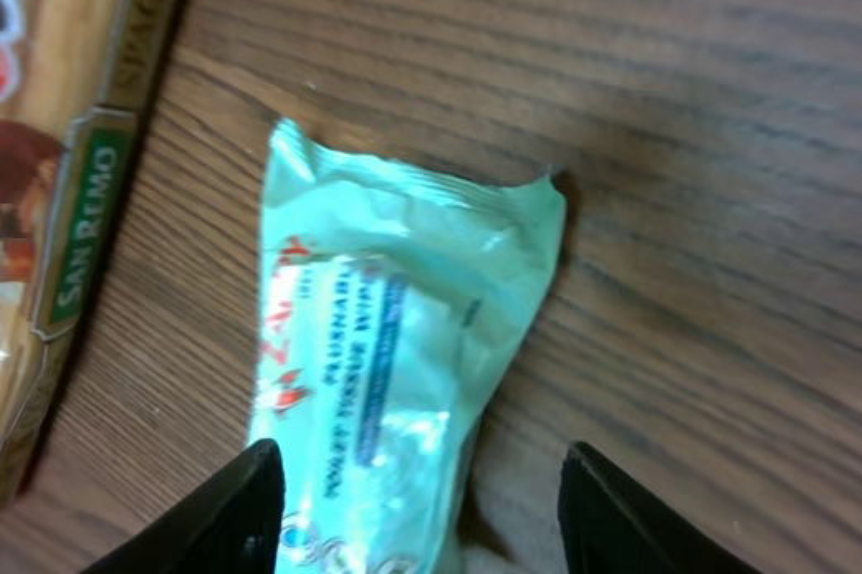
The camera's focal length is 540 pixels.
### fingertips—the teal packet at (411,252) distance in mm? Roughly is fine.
53 mm

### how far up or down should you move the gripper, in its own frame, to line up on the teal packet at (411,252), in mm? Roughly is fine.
up 22 mm

